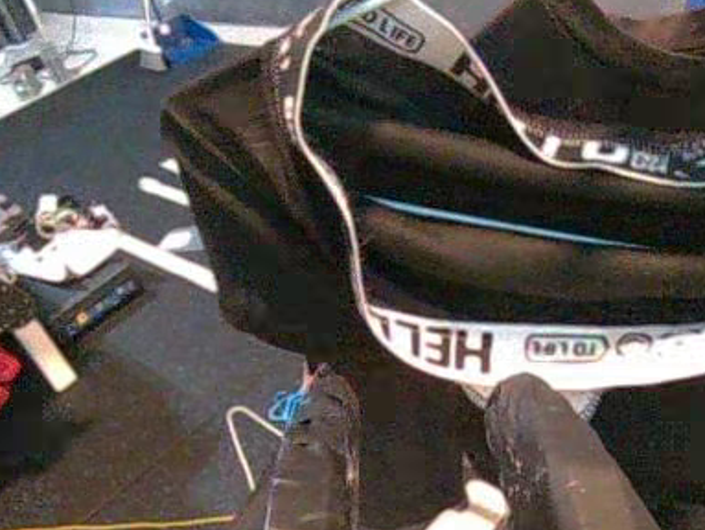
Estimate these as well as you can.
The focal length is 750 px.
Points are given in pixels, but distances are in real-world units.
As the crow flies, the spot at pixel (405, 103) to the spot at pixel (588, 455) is 22.6 centimeters.
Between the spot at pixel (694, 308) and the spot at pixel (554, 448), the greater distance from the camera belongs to the spot at pixel (694, 308).
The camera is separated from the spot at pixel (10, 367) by 106.0 centimeters.
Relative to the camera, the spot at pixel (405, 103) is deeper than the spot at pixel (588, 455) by 21.1 centimeters.
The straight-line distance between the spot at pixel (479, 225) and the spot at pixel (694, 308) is 8.9 centimeters.
